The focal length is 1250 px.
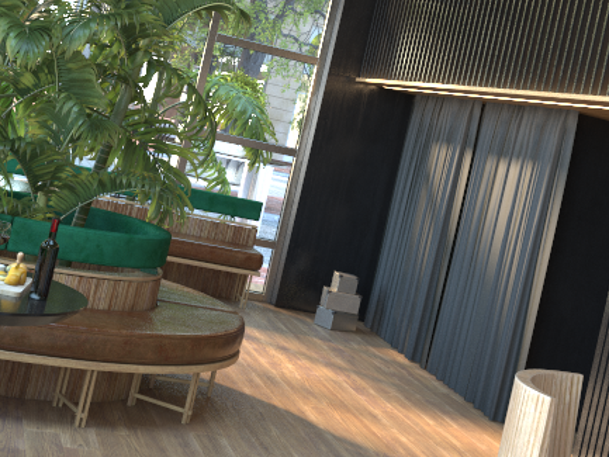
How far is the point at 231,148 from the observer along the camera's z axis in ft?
35.2

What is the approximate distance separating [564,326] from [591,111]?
148 cm

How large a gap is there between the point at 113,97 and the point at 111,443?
2296 millimetres

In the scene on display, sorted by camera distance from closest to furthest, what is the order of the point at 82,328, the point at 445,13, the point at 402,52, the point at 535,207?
the point at 82,328, the point at 535,207, the point at 445,13, the point at 402,52

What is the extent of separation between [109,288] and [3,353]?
2.56 ft

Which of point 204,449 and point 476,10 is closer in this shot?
point 204,449

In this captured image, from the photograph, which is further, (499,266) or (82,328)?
(499,266)

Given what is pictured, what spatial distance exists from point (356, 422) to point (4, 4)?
117 inches

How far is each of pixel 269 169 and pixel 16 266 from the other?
6.18 metres

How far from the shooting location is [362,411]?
748 cm

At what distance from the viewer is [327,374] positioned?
8.34m

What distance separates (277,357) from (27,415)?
2.82 meters

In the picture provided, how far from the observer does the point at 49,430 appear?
5784 mm

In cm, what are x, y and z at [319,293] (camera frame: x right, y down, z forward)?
(14, 55, 1085)

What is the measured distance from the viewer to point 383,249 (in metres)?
10.6

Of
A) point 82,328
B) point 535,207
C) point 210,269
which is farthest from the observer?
point 210,269

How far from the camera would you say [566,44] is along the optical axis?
696 centimetres

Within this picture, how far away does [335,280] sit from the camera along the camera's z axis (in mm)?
10293

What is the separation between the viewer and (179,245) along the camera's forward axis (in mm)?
10054

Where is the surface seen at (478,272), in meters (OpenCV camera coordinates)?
(1.21, 0.30, 8.67)

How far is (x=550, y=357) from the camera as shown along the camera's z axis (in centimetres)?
804

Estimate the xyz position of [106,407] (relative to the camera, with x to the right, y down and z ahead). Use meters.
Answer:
(-0.96, 0.87, 6.39)

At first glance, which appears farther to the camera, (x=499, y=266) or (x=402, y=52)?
(x=402, y=52)
